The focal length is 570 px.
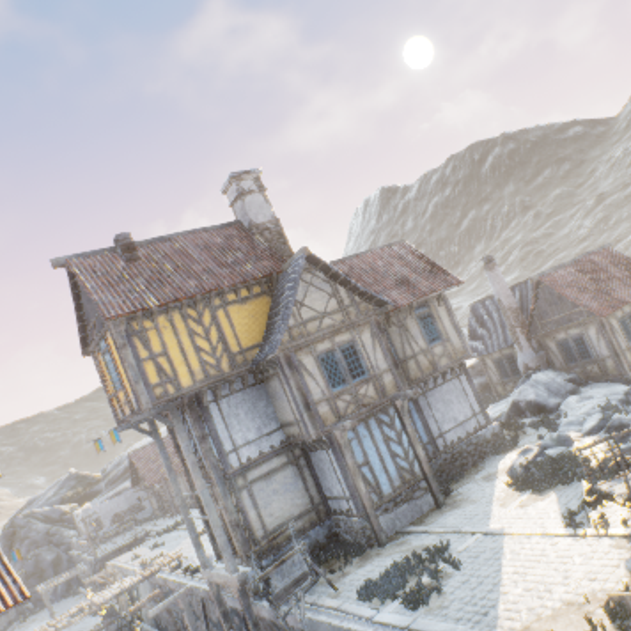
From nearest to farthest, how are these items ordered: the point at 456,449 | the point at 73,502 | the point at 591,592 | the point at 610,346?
the point at 591,592
the point at 456,449
the point at 610,346
the point at 73,502

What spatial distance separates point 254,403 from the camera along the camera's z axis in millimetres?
20540

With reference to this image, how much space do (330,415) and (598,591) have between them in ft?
32.6

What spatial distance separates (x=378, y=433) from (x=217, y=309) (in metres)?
7.12

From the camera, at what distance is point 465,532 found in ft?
53.3

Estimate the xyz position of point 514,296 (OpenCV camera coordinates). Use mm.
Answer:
(11886, -1112, 32783)

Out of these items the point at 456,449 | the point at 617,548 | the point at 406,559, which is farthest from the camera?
the point at 456,449

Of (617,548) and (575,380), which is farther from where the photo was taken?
(575,380)

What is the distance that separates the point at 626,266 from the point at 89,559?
42336 mm

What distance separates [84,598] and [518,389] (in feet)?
132

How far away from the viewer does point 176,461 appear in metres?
48.2

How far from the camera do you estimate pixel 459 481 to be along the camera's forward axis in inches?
848

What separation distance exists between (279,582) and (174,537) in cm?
2175

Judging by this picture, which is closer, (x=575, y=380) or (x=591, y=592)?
(x=591, y=592)

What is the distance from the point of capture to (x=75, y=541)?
51.3m

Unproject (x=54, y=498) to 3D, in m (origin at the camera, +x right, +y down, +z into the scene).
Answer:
(-26.80, 18.89, 61.95)

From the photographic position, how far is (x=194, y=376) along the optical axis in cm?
1913

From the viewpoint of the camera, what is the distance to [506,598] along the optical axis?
39.2ft

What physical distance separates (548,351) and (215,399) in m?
18.5

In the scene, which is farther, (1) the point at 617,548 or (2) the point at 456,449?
(2) the point at 456,449

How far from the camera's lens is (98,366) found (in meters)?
21.3

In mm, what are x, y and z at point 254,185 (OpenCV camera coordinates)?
(-2503, -5504, 23921)

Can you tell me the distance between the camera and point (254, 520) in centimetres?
1937
